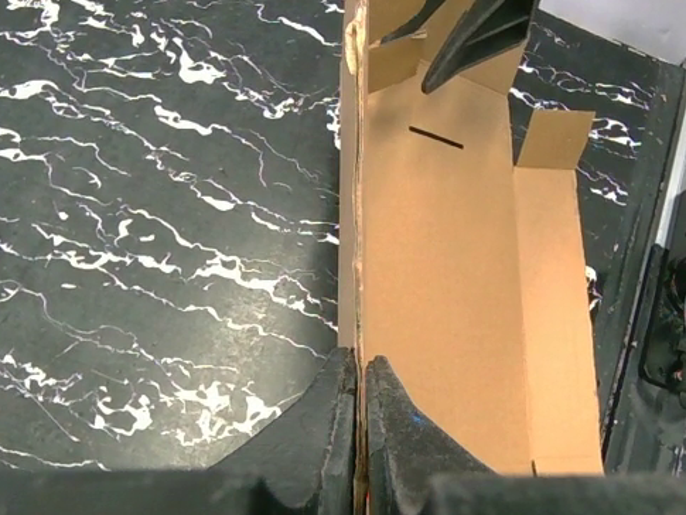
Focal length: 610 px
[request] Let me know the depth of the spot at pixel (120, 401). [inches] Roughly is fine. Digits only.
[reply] 18
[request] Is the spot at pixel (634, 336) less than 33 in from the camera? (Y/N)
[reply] Y
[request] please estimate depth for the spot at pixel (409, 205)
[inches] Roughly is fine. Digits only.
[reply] 19
